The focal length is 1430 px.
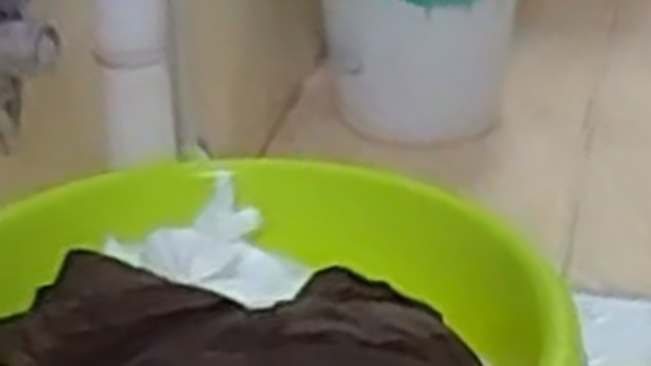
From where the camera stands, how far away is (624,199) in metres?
1.40

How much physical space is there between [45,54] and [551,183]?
0.72 metres

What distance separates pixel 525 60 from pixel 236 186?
91.7cm

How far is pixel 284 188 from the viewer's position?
761mm

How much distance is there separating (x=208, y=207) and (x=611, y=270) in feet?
2.22

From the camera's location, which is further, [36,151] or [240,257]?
[36,151]

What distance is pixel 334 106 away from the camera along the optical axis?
1.46 m

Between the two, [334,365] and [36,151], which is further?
[36,151]

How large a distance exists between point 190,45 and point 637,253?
470mm

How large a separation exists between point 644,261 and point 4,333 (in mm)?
850

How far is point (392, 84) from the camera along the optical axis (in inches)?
57.23

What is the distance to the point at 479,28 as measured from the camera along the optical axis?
1446 millimetres

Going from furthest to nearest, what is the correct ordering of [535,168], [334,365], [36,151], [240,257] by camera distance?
[535,168], [36,151], [240,257], [334,365]

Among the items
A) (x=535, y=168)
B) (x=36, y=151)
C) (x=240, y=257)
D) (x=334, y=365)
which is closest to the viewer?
(x=334, y=365)

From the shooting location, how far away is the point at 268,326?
0.63 meters

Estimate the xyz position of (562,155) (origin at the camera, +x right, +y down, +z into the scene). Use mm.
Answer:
(233, -27, 1404)

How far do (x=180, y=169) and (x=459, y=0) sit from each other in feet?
2.08

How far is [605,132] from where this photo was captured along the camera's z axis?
150.3cm

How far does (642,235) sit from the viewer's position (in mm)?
1385

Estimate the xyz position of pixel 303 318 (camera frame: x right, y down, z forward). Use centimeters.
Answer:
(-1.0, 5.9, 63.2)

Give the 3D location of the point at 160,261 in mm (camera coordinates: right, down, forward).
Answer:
(-83, 39, 727)

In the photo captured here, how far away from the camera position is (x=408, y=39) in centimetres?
139.1

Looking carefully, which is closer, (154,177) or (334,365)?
(334,365)
